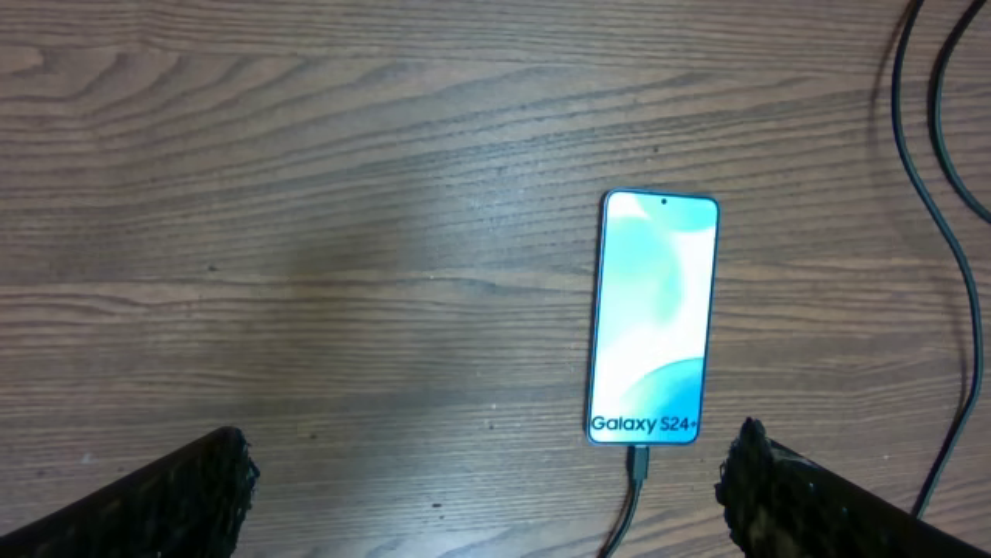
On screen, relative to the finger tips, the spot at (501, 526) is lower.
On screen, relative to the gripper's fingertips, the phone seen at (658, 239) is higher.
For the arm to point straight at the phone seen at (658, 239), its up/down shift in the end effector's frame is 4.1 centimeters down.
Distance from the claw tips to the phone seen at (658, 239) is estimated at 24.3 centimeters.
